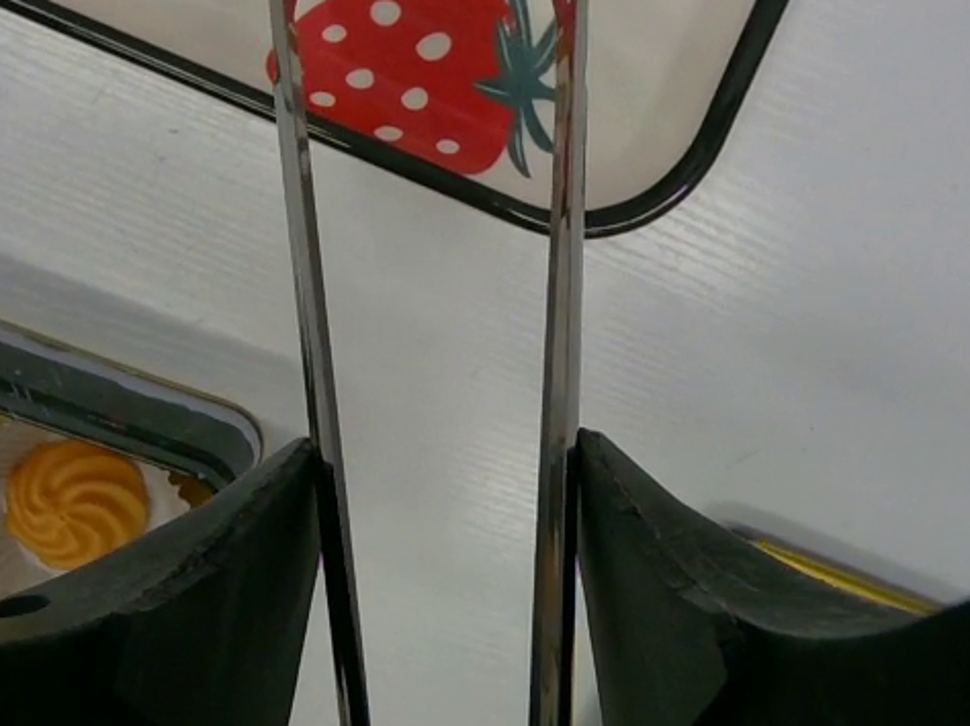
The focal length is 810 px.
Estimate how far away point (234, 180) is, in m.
0.237
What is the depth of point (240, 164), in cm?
23.6
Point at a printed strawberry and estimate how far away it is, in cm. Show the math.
Position in the image: (424, 60)
Edges: (304, 66), (545, 74)
Size in the image = sqrt((545 - 304)^2 + (74 - 66)^2) = 241 px
Real size ≈ 6.9 cm
Depth = focal length * real size / size in the image = 810 * 6.9 / 241 = 23.2 cm
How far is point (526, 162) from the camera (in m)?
0.239
